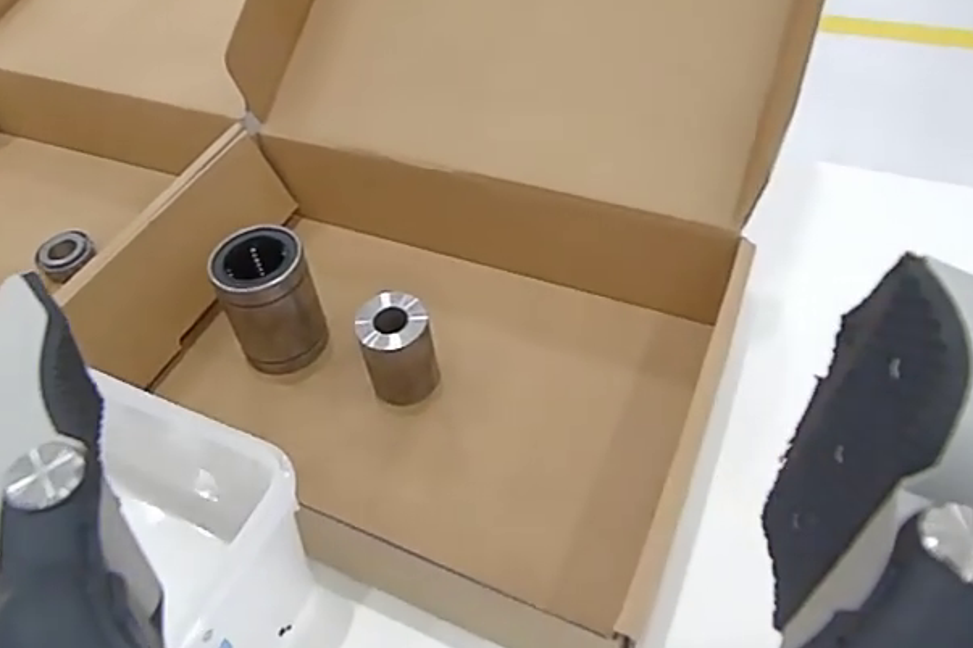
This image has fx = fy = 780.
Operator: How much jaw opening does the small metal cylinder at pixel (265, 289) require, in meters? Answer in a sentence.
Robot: The real-world width of the small metal cylinder at pixel (265, 289) is close to 0.047 meters.
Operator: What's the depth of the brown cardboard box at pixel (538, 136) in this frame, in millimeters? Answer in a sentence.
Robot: Relative to the camera, the brown cardboard box at pixel (538, 136) sits at a depth of 440 millimeters.
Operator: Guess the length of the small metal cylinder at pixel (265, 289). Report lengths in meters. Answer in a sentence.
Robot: Lengthwise, the small metal cylinder at pixel (265, 289) comes in at around 0.084 meters.
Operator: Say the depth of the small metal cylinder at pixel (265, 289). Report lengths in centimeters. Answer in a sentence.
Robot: The small metal cylinder at pixel (265, 289) is at a depth of 39.9 centimeters.
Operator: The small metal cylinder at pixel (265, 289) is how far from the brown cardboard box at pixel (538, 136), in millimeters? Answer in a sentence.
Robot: The actual distance between the brown cardboard box at pixel (538, 136) and the small metal cylinder at pixel (265, 289) is close to 172 millimeters.
